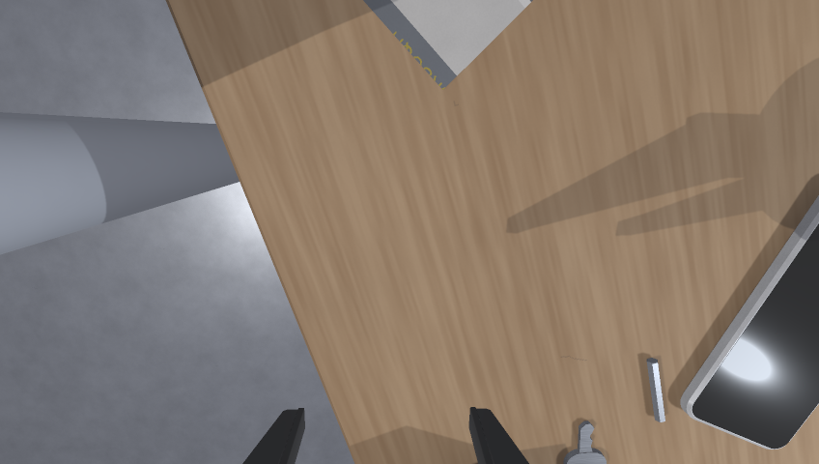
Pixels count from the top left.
Query: From the tips of the fingers, how far forward along the approach axis is the key @ (x=584, y=449)?
Result: 9 centimetres
Query: Tell me how far the end effector's fingertips are from the driver bit @ (x=656, y=390).
Result: 18 centimetres
Query: Tell me how far the end effector's fingertips are from the phone @ (x=768, y=352).
Result: 22 centimetres
Query: Robot hand: nearer to point (x=472, y=44) or to point (x=404, y=253)?
Result: point (x=404, y=253)
Query: To aim the TCP right at the key @ (x=584, y=449), is that up or down in the image?
Result: down
